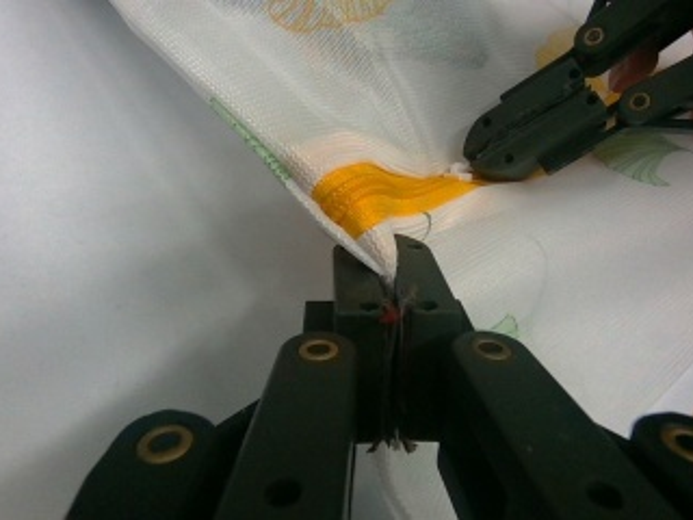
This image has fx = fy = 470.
Who's farther from the camera here, the spot at (622,495) or the spot at (137,267)?

The spot at (137,267) lies farther out.

Who's farther from the camera here, the spot at (624,235) or the spot at (237,235)?

The spot at (624,235) lies farther out.

How far does the camera sit from the spot at (503,328)?

Around 13.3 centimetres.

How far does the spot at (622,495) sit from the spot at (137,267)?

Looks like 10.6 centimetres.

